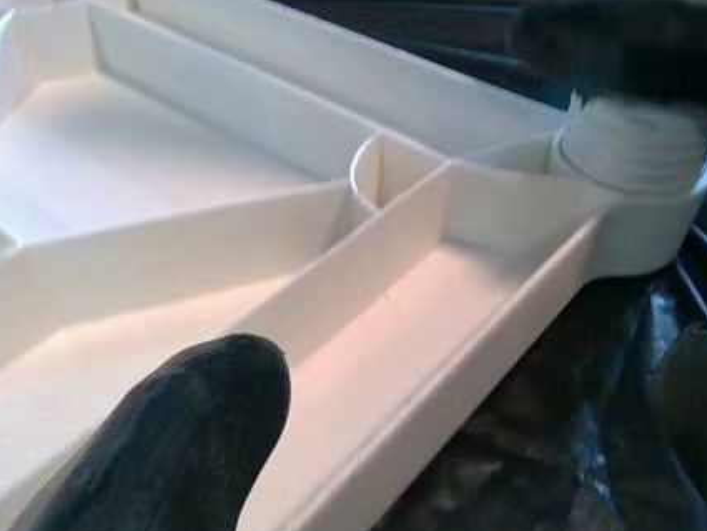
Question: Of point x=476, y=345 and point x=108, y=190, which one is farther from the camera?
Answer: Point x=108, y=190.

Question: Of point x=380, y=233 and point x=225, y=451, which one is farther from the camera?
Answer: Point x=380, y=233.

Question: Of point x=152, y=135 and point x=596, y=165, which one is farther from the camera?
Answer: Point x=152, y=135.

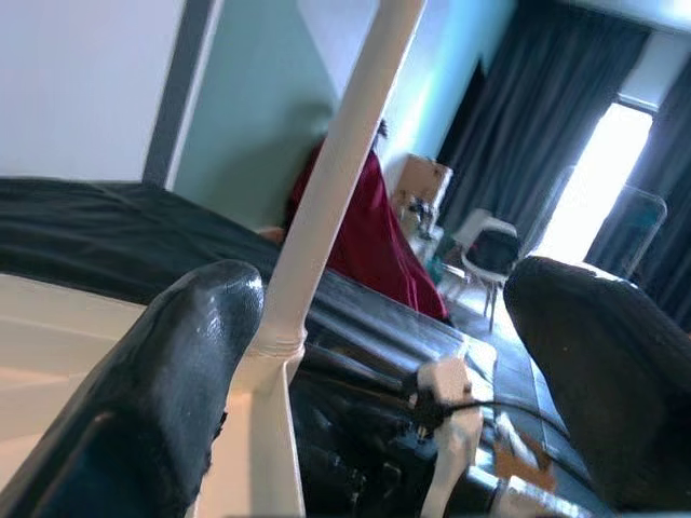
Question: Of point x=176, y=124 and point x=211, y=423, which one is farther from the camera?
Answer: Point x=176, y=124.

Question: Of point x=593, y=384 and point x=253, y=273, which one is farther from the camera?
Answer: Point x=253, y=273.

